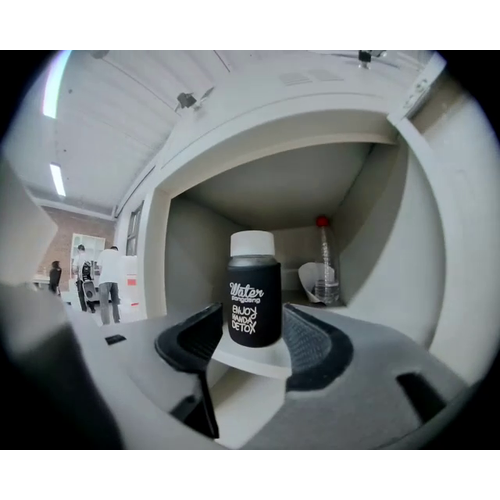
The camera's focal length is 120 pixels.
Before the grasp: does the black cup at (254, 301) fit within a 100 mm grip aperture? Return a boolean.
True
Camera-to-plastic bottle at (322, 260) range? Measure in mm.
The depth is 312 mm.
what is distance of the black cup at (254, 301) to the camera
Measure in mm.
Somewhere near 135 mm.
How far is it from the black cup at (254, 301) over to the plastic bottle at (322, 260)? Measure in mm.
It comes to 268 mm.
